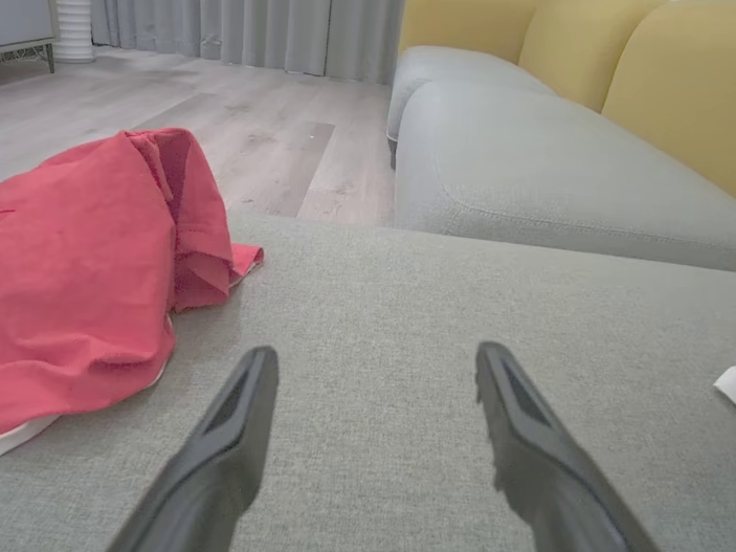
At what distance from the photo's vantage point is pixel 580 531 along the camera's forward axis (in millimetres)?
62

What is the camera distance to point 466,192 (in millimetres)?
736

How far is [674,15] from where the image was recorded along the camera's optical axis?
1.337 m

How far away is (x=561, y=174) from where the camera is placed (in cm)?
78.4

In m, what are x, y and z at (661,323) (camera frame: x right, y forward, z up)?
(0.215, 0.368, -0.034)

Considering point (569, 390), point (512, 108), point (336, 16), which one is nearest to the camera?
point (569, 390)

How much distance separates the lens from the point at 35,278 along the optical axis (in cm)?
24.2

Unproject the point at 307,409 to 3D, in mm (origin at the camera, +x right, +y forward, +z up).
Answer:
(-31, 258, -68)

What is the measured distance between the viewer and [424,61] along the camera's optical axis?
2.095 meters

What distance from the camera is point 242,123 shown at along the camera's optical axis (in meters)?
2.260

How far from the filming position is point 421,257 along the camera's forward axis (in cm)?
43.1

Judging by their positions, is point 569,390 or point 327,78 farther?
point 327,78

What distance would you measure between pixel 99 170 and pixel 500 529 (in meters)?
0.253

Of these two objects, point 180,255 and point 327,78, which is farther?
point 327,78

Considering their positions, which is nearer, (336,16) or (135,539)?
(135,539)

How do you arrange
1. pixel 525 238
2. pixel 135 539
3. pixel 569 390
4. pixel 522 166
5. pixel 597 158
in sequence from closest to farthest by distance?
pixel 135 539 < pixel 569 390 < pixel 525 238 < pixel 522 166 < pixel 597 158

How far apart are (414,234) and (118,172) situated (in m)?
0.283

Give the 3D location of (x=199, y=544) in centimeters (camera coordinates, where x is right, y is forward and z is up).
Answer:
(-2.2, 6.5, -3.6)

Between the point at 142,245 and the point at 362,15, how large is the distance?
12.300 ft

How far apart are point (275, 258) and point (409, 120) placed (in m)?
1.127

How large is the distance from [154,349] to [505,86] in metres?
1.638

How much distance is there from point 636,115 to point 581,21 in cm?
68.5

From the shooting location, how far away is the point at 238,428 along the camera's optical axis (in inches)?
3.16
